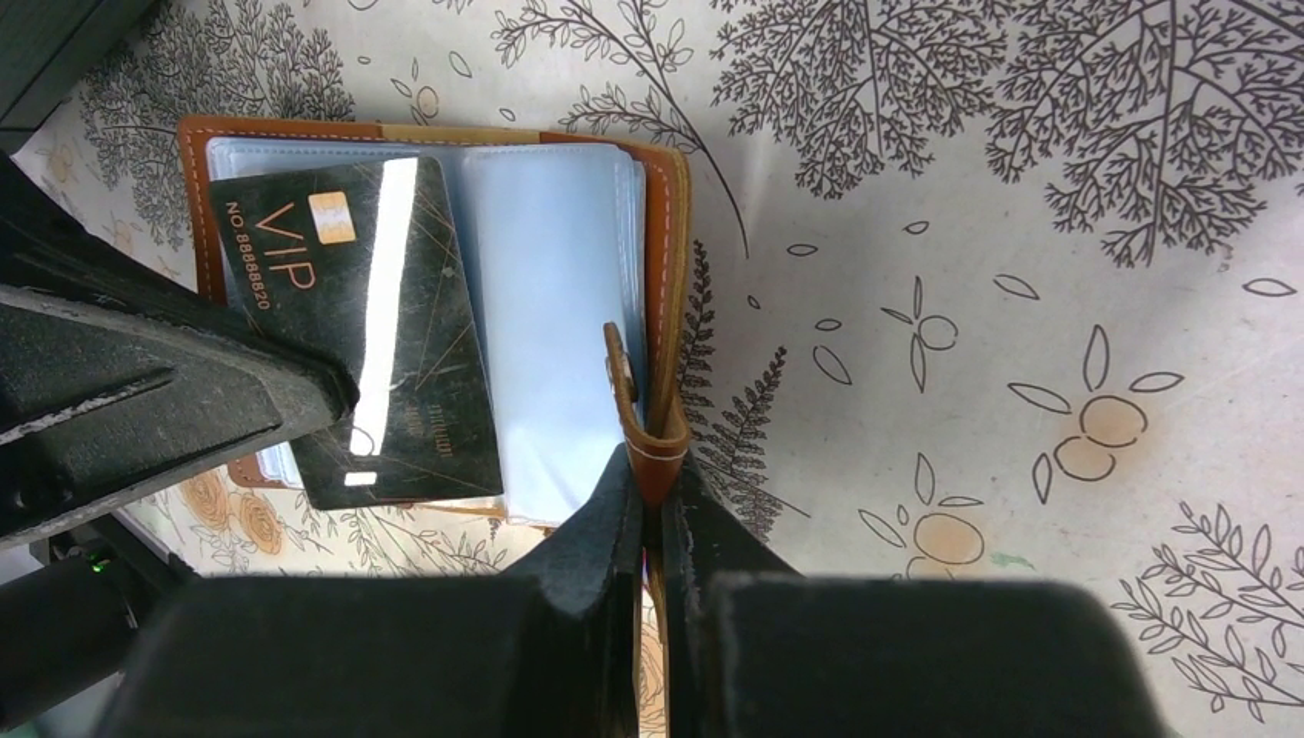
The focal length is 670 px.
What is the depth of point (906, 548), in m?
0.135
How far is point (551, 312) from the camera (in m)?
0.147
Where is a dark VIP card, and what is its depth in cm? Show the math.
Pixel: (337, 234)
Opposite edges: (323, 170), (392, 501)
Span in the image = √((392 - 323)² + (501 - 170)²) = 338 px
Real span ≈ 8.2 cm
Distance = focal length · real span / span in the image = 670 · 8.2 / 338 = 16.3 cm
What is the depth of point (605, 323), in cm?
13.5
